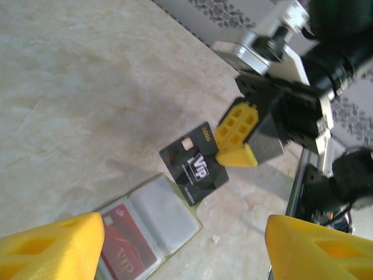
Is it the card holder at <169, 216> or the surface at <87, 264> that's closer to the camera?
Of the card holder at <169, 216> and the surface at <87, 264>, the shallower in depth is the surface at <87, 264>.
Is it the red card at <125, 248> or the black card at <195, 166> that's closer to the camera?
Of the red card at <125, 248> and the black card at <195, 166>, the shallower in depth is the black card.
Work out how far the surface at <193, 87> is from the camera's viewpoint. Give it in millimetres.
The camera is separated from the surface at <193, 87> by 537 millimetres.
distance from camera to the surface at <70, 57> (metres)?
The range from the camera to the surface at <70, 57> is 0.42 metres.
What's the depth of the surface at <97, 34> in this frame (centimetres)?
Measured from the camera, the surface at <97, 34> is 49 centimetres away.
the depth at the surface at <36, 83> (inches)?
The surface at <36, 83> sits 14 inches from the camera.
